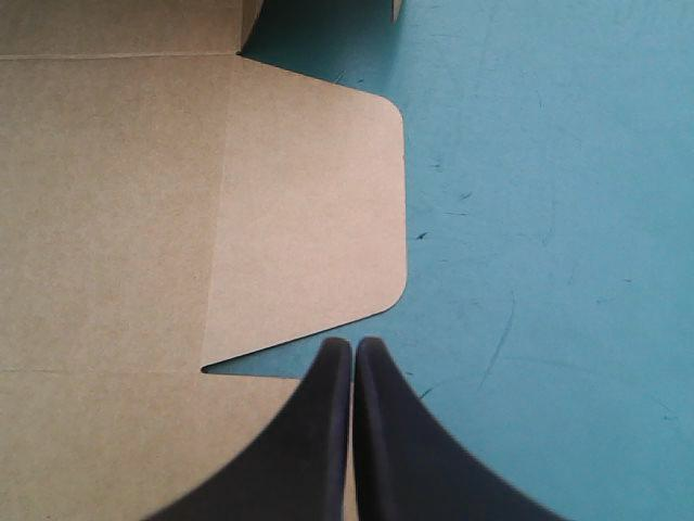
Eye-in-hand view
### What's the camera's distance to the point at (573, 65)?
About 307 mm

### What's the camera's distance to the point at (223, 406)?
About 241 mm

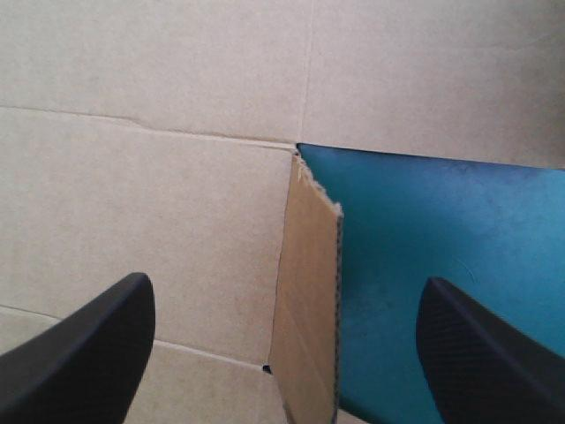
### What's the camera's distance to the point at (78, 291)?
About 224 mm

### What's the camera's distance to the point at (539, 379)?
About 73 mm

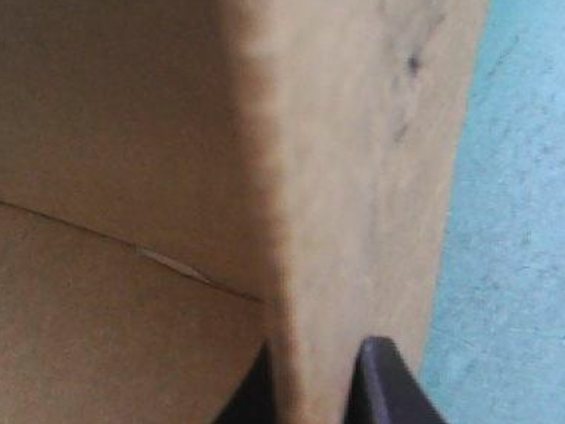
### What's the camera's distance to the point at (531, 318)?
About 239 mm

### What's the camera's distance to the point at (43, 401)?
About 242 mm

